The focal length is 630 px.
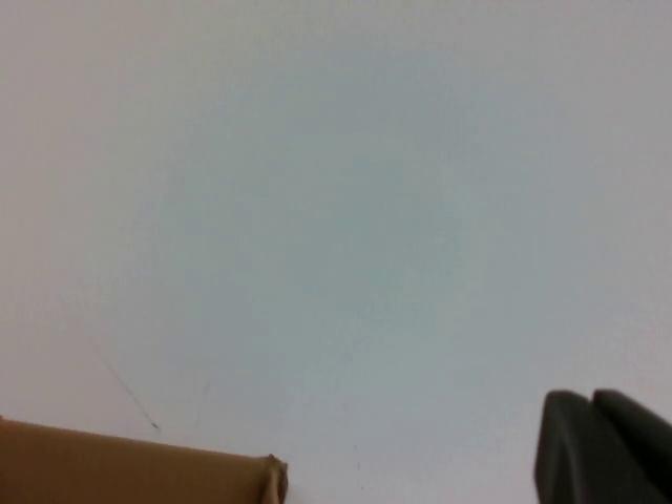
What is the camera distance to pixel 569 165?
0.526 metres

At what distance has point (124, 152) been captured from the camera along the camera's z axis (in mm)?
555

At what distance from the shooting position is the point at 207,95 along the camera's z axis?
0.553 metres

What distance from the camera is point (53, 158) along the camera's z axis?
1.834ft

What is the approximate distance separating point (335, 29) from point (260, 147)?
119 mm

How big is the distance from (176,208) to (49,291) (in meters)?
0.130

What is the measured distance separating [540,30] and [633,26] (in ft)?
0.249

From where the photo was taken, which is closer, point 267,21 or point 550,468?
point 550,468

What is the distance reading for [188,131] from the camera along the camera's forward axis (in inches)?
21.74

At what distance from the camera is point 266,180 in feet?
1.782

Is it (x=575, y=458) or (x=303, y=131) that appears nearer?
(x=575, y=458)

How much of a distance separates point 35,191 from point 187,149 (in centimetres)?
13.8

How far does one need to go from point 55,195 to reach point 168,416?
0.215m

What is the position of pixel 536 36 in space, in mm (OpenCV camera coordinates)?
(170, -192, 536)

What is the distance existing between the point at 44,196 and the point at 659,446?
0.558 meters

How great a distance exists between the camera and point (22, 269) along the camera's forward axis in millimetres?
554

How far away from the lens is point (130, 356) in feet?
1.779

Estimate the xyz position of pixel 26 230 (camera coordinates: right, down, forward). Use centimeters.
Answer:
(-26.4, -3.1, 55.6)

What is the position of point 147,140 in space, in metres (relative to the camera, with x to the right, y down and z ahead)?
(-0.160, -0.109, 0.555)

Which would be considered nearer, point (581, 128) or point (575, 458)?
point (575, 458)

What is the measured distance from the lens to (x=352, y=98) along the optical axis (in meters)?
0.543
